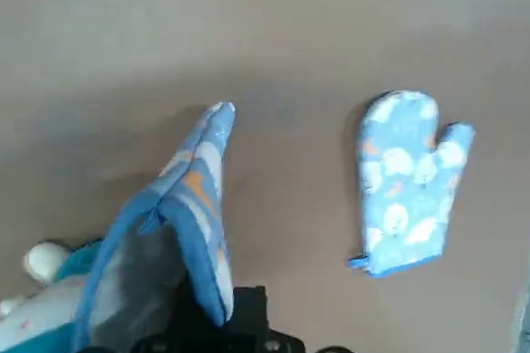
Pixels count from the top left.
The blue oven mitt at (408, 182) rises 2.3cm from the table.
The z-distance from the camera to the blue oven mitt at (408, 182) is 47.3cm.
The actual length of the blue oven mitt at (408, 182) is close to 25.8cm.
